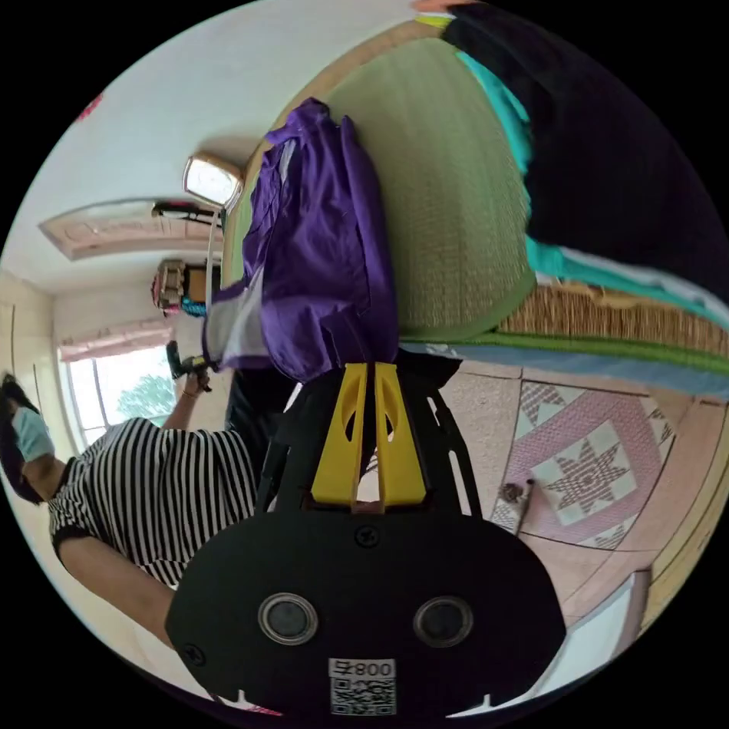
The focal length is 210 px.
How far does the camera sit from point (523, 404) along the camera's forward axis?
0.535 m

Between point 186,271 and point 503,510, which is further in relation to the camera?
point 186,271

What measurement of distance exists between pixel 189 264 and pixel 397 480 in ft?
8.654

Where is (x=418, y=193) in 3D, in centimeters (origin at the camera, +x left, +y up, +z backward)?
(-5.6, 18.0, -18.1)

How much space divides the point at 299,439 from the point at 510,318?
17.6 cm

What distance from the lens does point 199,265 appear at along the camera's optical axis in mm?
1744

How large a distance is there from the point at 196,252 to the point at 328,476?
7.750ft

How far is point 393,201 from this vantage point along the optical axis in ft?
0.673

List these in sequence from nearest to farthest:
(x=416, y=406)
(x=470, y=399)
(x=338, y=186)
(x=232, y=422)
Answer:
(x=416, y=406), (x=338, y=186), (x=232, y=422), (x=470, y=399)

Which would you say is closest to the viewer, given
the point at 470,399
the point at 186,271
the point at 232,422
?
the point at 232,422

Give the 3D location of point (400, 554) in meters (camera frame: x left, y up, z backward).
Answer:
(-0.008, -0.045, -0.039)

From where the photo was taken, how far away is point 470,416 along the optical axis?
67.1 centimetres

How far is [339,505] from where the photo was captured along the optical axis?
0.187 feet

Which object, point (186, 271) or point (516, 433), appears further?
point (186, 271)

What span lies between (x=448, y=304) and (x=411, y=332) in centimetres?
4.8

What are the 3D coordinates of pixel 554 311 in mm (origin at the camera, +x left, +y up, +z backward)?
(-150, 43, -126)

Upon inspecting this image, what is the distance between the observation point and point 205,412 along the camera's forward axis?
7.661ft

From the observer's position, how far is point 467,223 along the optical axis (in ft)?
0.514

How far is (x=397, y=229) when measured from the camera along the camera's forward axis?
0.210 m

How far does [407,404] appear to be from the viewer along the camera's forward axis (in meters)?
0.090

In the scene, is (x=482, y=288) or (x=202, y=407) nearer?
(x=482, y=288)

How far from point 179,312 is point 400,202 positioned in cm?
294.4

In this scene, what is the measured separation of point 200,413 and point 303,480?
313.1cm
